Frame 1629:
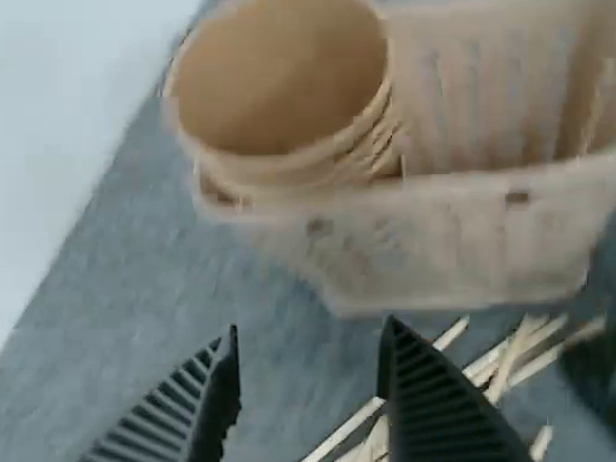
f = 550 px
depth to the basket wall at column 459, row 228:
204 millimeters
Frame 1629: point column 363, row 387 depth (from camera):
308 millimeters
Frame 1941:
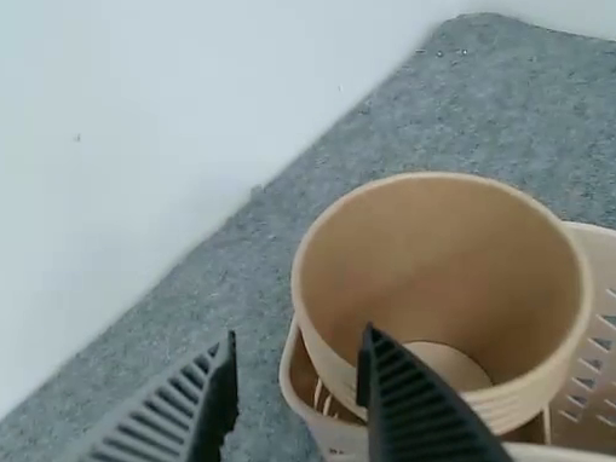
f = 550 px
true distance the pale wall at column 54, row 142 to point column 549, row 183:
319 millimeters
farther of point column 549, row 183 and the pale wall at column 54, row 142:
point column 549, row 183
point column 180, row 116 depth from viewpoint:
375 millimeters
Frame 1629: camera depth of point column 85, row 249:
414 millimeters
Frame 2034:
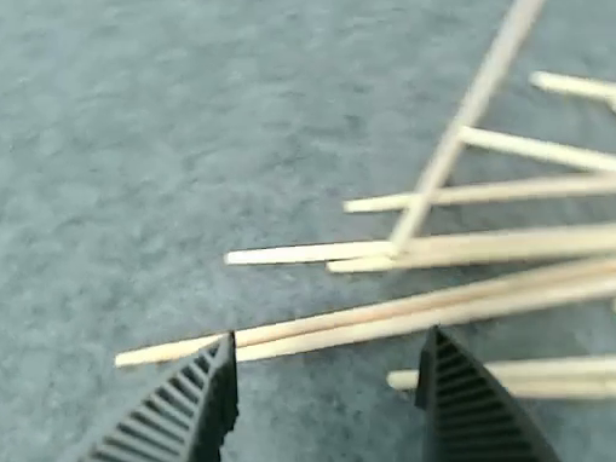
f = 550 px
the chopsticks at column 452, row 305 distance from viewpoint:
185 millimeters
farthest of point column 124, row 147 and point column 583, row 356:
point column 124, row 147
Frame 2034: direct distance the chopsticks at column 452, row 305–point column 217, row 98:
133 millimeters
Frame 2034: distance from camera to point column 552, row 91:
224 millimeters
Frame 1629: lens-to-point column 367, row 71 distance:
199 millimeters
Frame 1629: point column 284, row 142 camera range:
238 millimeters
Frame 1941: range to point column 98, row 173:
346 millimeters
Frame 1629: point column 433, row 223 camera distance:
200 millimeters
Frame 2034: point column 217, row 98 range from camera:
240 millimeters
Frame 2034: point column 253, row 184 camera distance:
217 millimeters
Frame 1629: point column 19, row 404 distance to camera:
381 millimeters
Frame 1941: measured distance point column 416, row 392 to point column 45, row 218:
295 millimeters
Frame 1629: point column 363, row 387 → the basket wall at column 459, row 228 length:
140 millimeters
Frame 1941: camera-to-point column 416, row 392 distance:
102 millimeters
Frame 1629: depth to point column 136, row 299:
382 millimeters
